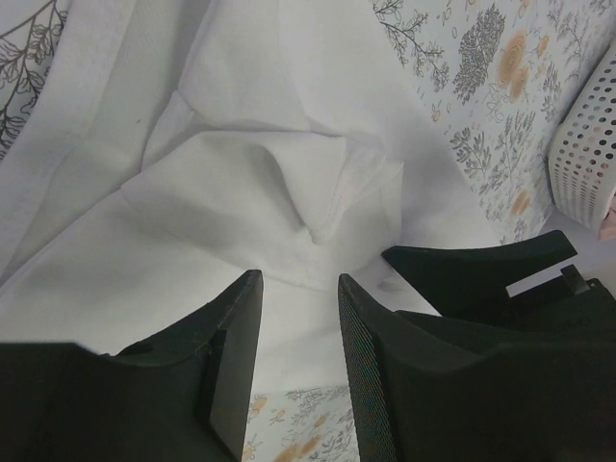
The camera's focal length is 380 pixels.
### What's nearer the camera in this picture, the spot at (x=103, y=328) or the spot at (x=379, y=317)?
the spot at (x=379, y=317)

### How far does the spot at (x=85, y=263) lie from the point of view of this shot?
140 mm

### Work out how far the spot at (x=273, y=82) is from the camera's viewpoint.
155 mm

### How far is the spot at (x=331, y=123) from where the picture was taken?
194 mm

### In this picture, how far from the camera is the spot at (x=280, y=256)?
214 mm

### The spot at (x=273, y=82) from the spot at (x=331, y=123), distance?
47 mm

